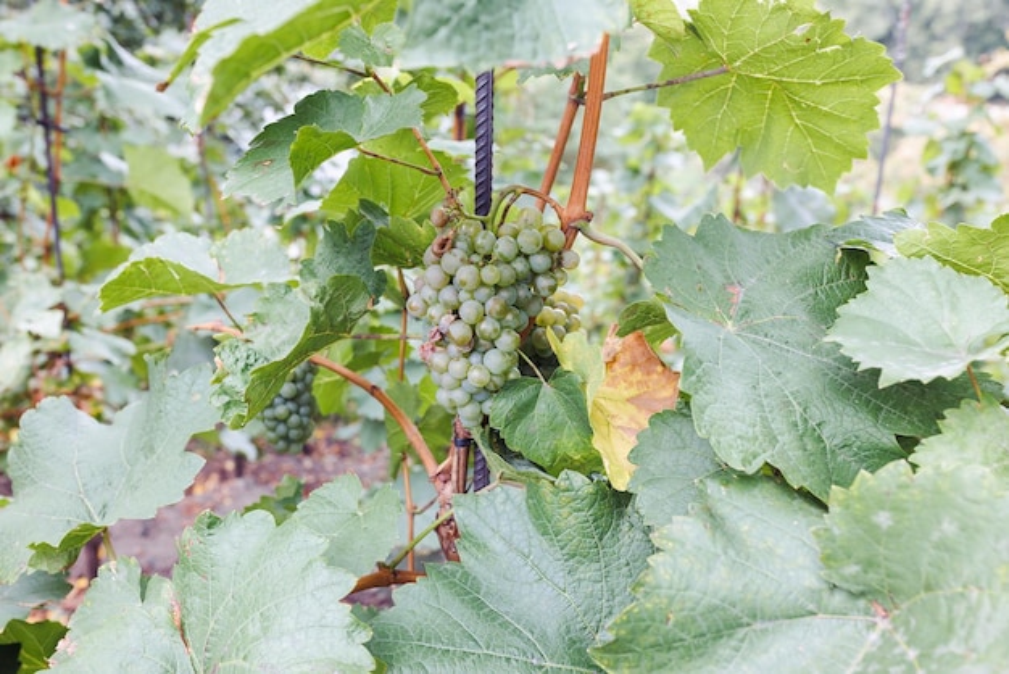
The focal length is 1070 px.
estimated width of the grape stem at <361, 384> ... 0.008 m.
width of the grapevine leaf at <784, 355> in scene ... 0.182 m.
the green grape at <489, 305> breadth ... 0.098 m.
